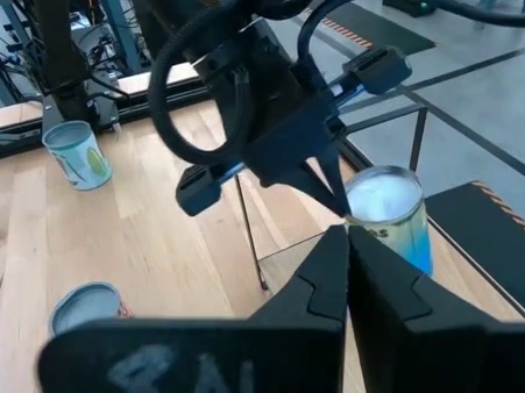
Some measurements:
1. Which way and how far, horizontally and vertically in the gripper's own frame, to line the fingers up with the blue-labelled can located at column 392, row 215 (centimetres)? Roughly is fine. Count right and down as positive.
[6, 7]
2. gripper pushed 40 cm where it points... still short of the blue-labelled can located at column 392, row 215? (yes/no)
No.
